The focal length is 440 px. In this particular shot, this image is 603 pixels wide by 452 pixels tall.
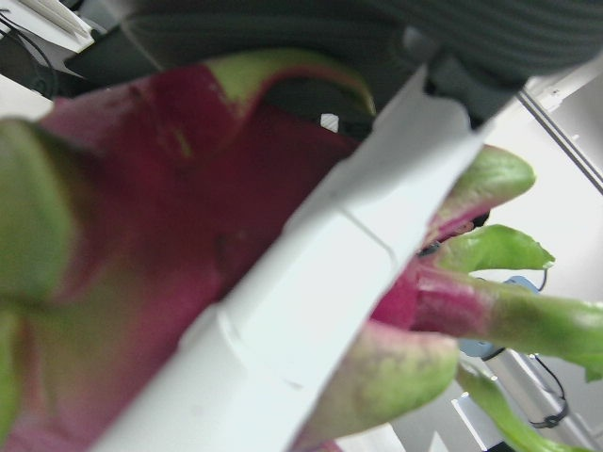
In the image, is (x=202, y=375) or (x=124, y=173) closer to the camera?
(x=202, y=375)

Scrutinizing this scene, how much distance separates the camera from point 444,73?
0.243ft

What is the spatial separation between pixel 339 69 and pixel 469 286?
0.213 feet

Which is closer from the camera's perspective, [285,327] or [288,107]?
[285,327]

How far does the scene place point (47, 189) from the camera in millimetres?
78

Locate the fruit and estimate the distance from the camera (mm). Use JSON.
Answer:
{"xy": [142, 236], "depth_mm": 84}

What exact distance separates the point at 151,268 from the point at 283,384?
0.115 feet

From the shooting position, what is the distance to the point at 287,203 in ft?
0.291

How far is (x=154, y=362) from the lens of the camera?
78mm

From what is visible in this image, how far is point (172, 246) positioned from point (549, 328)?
0.326 feet

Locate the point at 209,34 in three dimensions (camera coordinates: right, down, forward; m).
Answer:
(-0.020, -0.040, 0.092)

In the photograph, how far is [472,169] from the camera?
11.0cm

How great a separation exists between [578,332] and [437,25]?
93mm

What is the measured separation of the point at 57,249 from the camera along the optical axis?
78mm

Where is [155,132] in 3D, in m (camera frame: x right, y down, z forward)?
(-0.029, -0.018, 0.086)

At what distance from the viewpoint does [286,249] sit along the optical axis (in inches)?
2.79

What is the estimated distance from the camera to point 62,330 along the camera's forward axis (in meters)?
0.080
